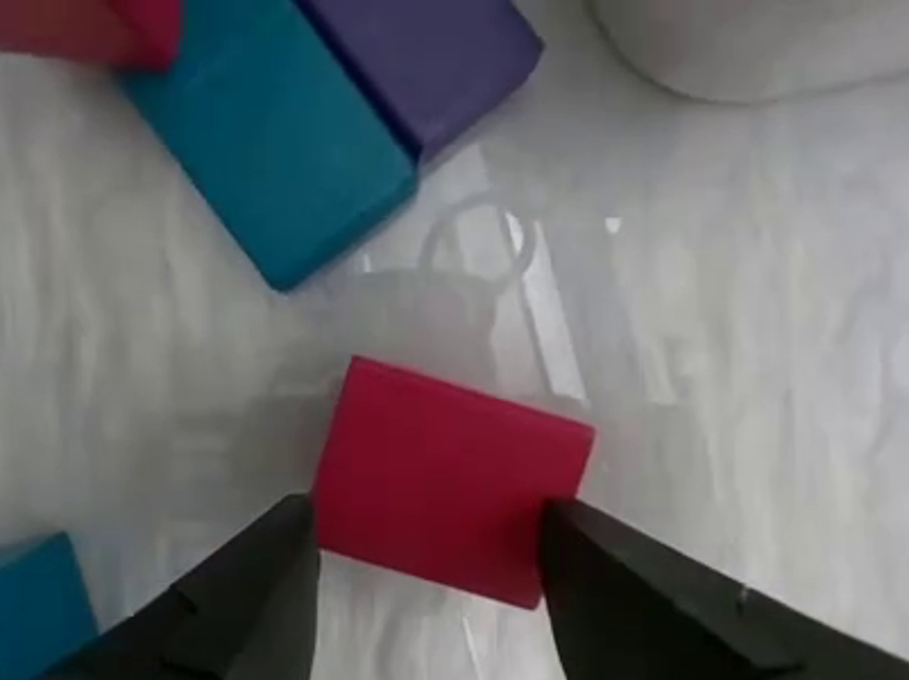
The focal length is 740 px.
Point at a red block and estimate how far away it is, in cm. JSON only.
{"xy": [449, 479], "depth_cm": 10.9}
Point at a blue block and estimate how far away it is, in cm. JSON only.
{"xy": [273, 137], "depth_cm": 11.5}
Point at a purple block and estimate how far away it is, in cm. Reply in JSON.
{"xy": [420, 51], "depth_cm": 11.3}
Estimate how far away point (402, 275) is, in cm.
13.2
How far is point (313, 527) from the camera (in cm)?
10.1
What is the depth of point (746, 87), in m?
0.119
